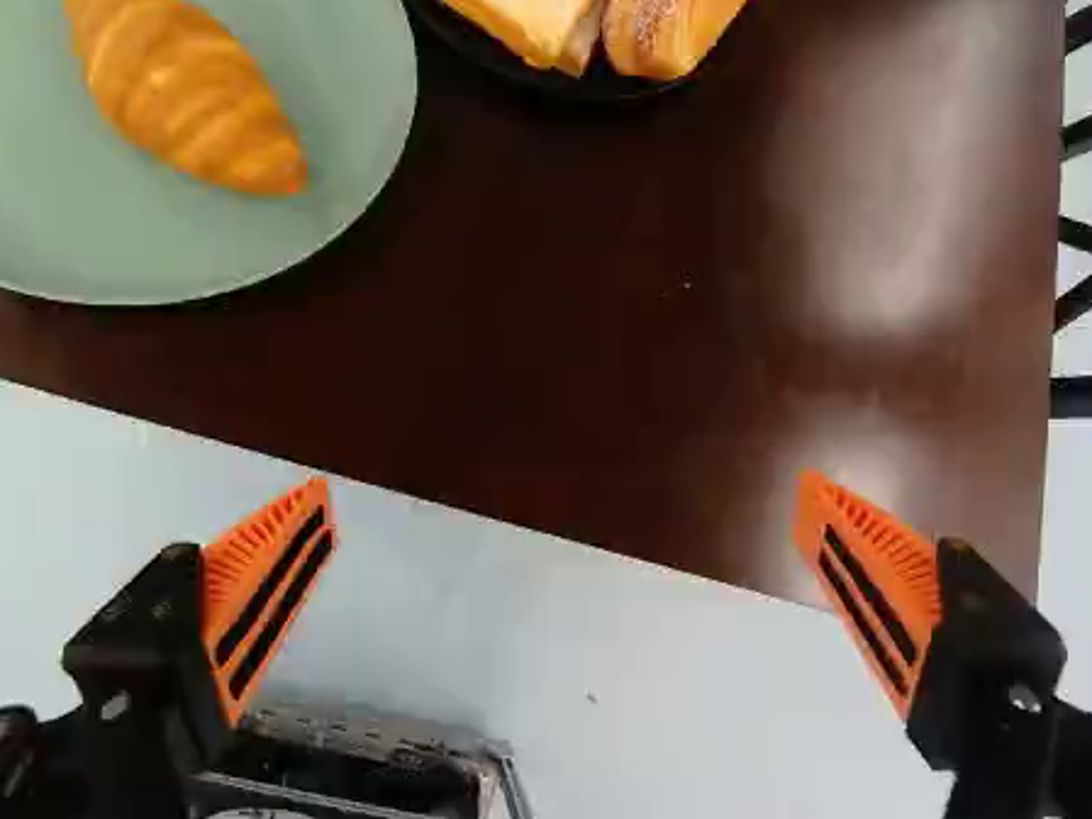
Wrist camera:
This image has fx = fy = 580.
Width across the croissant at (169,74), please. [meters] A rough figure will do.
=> ~0.07 m.
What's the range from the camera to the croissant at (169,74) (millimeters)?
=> ~249 mm.
